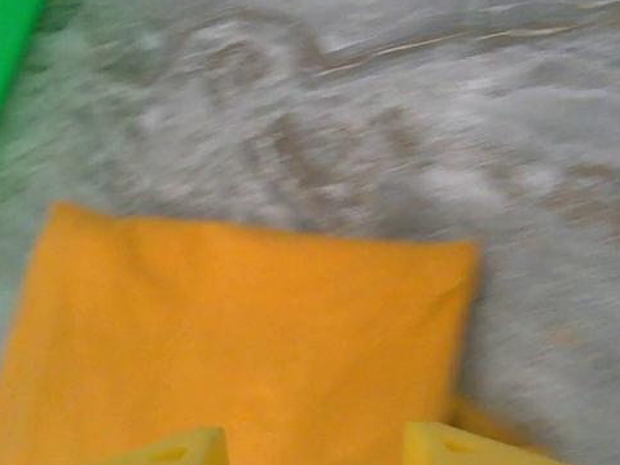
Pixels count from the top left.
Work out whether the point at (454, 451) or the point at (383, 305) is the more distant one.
point at (383, 305)
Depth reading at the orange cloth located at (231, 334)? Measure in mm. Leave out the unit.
227
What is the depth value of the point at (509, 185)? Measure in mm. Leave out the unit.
213
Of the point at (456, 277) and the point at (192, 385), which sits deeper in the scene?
point at (192, 385)
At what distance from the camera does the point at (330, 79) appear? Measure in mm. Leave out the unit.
277
